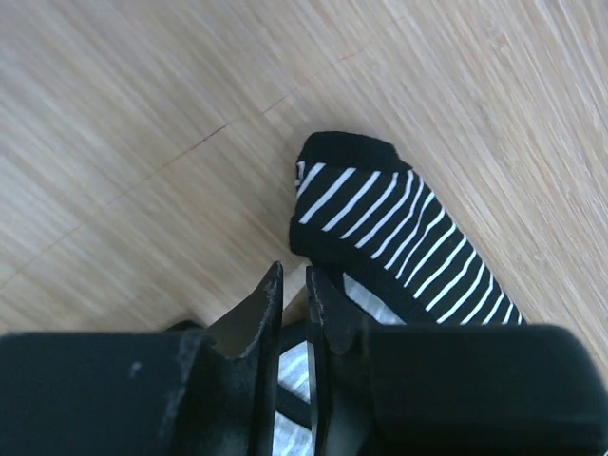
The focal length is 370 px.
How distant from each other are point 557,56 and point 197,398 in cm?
22.2

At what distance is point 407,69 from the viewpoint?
160 mm

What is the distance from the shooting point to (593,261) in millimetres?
215

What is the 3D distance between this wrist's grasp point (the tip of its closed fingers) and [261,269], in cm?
1.7

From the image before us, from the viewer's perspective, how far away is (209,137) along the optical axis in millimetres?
142

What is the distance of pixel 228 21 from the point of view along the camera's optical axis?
0.447 feet

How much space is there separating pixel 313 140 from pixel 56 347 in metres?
0.131

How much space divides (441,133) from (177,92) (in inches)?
4.53

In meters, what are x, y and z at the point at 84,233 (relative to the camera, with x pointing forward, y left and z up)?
(0.135, 0.081, -0.001)

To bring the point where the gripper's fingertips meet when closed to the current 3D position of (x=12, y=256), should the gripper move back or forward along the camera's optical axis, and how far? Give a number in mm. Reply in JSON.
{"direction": "back", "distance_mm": 20}

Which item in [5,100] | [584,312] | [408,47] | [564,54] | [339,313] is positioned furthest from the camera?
[584,312]

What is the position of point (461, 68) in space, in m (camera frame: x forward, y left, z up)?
(0.168, -0.071, 0.073)

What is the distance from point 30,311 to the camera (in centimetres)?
13.5

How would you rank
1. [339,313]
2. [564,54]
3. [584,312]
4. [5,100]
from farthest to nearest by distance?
1. [584,312]
2. [564,54]
3. [5,100]
4. [339,313]

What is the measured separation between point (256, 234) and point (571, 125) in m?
0.173

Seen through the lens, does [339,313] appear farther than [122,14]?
No

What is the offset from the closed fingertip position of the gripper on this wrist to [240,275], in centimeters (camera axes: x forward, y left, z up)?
(0.6, 2.3, -0.1)

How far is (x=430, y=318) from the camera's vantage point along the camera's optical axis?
7.17 inches

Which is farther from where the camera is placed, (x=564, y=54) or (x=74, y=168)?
(x=564, y=54)

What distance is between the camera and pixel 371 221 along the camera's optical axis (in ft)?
0.527

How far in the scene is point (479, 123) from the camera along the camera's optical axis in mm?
176

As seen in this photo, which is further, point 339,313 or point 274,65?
point 274,65

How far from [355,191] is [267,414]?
0.097m

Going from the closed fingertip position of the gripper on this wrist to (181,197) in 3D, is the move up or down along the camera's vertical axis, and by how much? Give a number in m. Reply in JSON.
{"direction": "up", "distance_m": 0.031}

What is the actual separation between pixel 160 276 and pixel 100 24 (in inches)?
3.60

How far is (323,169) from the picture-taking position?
15.1cm

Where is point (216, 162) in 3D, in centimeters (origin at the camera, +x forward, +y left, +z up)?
(14.4, 3.4, 2.6)
